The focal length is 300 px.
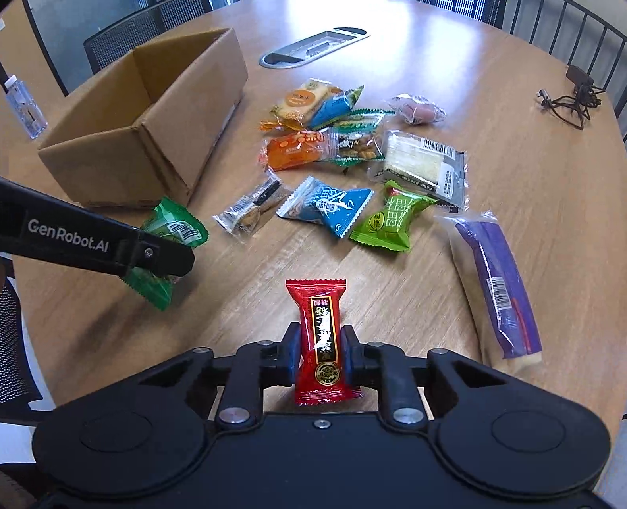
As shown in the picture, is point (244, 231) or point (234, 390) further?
point (244, 231)

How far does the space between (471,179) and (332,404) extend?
0.234 m

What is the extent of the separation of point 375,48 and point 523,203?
0.362 m

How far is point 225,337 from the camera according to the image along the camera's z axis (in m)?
0.190

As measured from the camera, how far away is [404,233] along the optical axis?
0.668ft

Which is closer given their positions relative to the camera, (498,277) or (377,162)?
(498,277)

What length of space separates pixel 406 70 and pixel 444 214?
0.277 meters

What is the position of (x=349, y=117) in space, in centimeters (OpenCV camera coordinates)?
(3.4, -13.5, 26.8)

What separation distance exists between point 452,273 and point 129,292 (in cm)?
25.6

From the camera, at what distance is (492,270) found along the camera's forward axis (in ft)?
0.559

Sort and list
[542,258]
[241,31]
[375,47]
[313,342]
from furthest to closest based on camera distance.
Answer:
[241,31]
[375,47]
[542,258]
[313,342]

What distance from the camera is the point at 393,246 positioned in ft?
0.662

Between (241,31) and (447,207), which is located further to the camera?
(241,31)

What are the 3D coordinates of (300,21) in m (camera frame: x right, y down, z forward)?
(-0.033, -0.518, 0.509)

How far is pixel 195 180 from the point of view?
0.784ft

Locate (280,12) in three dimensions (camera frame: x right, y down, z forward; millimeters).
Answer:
(-89, -617, 567)

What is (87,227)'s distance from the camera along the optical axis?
0.249ft

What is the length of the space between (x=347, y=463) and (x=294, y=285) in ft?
0.376

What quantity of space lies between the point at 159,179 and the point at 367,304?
181 millimetres

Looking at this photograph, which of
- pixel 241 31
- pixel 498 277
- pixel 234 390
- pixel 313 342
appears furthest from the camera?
pixel 241 31

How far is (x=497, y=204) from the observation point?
0.771 ft

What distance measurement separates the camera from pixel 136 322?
197 mm

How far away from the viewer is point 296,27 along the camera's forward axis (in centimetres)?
48.5
